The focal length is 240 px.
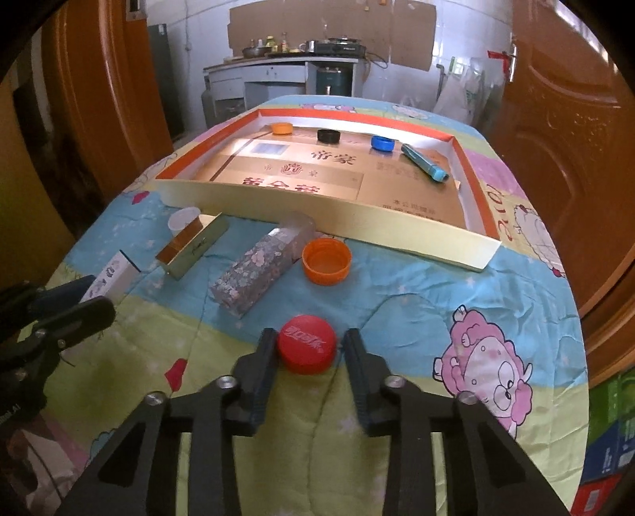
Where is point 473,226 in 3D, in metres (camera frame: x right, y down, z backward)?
(0.139, -0.040, -0.177)

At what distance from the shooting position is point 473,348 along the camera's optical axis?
0.390ft

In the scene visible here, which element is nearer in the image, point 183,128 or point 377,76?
point 377,76

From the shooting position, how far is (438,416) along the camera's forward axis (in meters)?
0.06

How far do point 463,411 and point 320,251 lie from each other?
12.4cm

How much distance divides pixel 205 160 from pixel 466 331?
1.001 ft

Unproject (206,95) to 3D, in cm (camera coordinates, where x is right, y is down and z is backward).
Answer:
(-96.5, -160.0, -164.3)

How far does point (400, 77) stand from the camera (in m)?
1.38

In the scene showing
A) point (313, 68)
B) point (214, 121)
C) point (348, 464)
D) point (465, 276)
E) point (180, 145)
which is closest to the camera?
point (348, 464)

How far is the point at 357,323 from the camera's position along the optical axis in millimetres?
133

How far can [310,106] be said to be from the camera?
1.448ft

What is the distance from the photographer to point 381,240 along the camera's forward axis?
0.540 ft

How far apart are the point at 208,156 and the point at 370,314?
10.02 inches

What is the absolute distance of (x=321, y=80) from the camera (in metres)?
1.33

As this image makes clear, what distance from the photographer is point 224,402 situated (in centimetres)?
6.8

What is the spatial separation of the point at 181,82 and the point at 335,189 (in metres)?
2.97

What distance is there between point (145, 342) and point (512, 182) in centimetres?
47.2

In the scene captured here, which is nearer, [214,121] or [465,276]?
[465,276]

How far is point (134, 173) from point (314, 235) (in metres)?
0.29

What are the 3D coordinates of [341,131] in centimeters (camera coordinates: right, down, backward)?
(4.1, -20.1, -31.0)

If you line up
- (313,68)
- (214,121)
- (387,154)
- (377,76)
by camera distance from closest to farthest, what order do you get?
(387,154) < (313,68) < (377,76) < (214,121)

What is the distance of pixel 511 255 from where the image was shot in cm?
16.7

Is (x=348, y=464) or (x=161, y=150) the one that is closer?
(x=348, y=464)
